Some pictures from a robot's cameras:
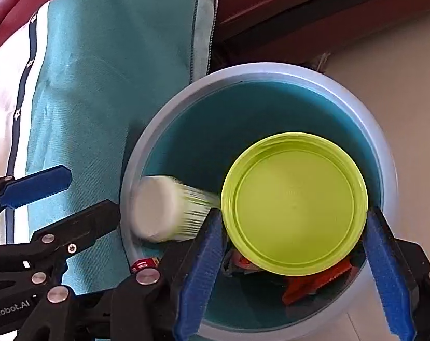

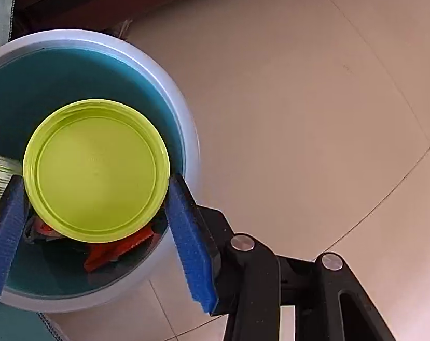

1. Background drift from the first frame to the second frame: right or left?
left
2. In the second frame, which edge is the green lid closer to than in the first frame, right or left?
left
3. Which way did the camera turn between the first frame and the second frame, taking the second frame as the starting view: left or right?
left
